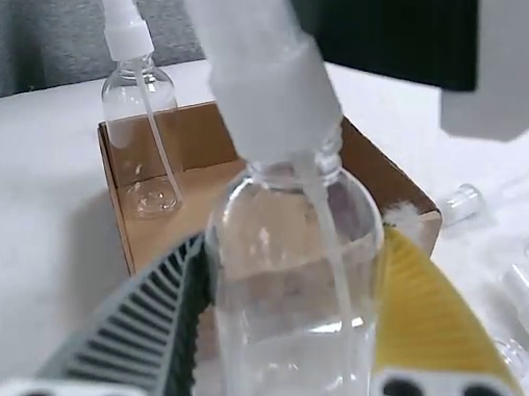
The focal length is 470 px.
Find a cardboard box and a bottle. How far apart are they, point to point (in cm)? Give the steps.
Cardboard box: at (199, 147), depth: about 33.6 cm
Bottle: at (139, 89), depth: about 25.6 cm
Difference across the image: about 3.8 cm
Depth difference = 33.6 - 25.6 = 8.0 cm
Straight-line distance = sqrt(difference across the image^2 + depth difference^2) = sqrt(3.8^2 + 8.0^2) = 8.9 cm
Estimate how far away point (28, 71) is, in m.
0.45
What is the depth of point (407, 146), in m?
0.38
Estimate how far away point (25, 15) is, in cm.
41.5
